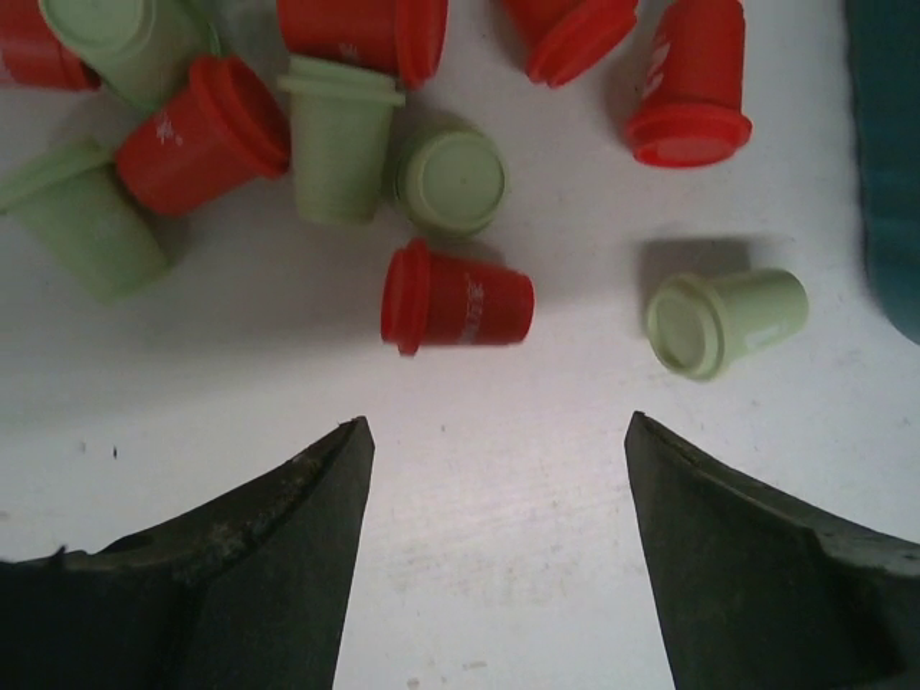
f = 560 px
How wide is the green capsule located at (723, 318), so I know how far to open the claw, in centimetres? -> Around 2.9 cm, I'd say.
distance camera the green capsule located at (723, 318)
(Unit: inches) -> Looks like 6.7 in.
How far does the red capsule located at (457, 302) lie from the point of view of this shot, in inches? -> The camera is 6.5 in from the red capsule located at (457, 302).
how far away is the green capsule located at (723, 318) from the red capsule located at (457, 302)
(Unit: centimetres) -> I get 8.1 cm.
